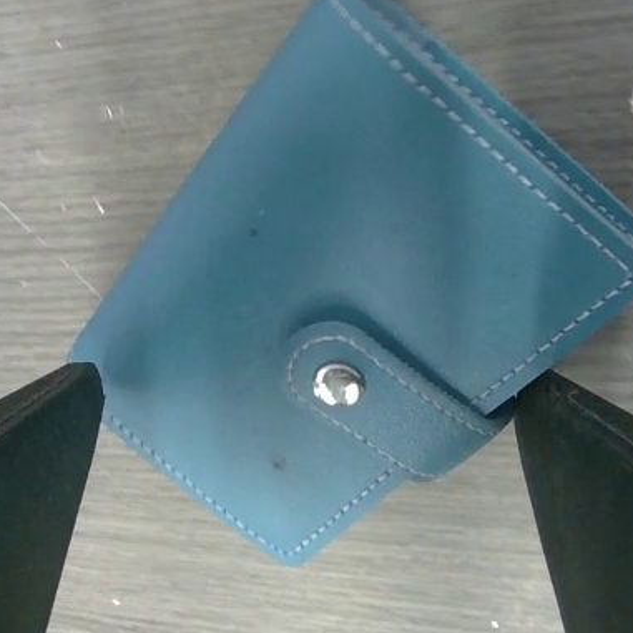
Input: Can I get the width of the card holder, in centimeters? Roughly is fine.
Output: 7
